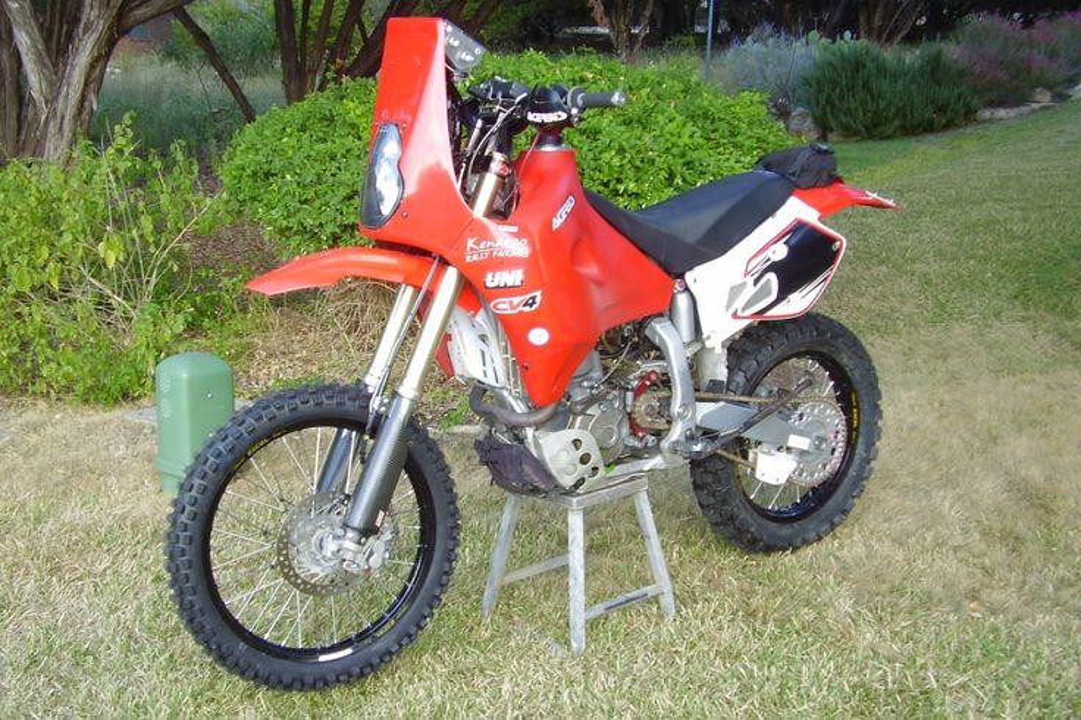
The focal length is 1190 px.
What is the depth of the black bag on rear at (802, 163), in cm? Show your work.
Edge pixels: (755, 167), (834, 152)
True span ≈ 26.3 cm
Span in pixels = √((834 − 755)² + (167 − 152)²) = 80 px
Depth = focal length × true span / span in pixels = 1190 × 26.3 / 80 = 391.2 cm
